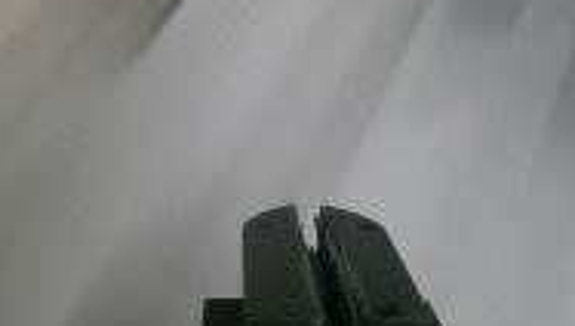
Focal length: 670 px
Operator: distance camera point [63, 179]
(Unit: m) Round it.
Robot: 0.17 m
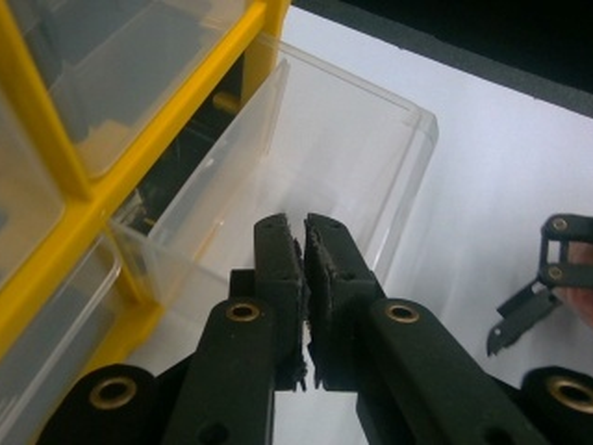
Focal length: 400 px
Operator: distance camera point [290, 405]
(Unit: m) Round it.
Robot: 0.21 m
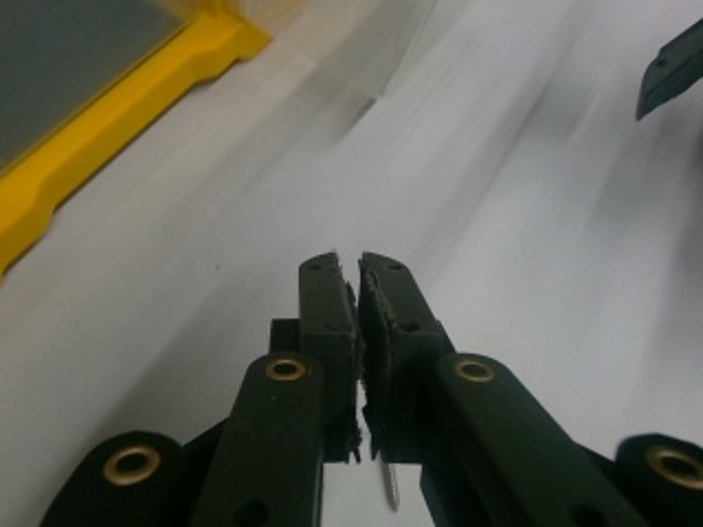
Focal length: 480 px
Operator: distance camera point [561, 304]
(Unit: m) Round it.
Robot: 0.20 m
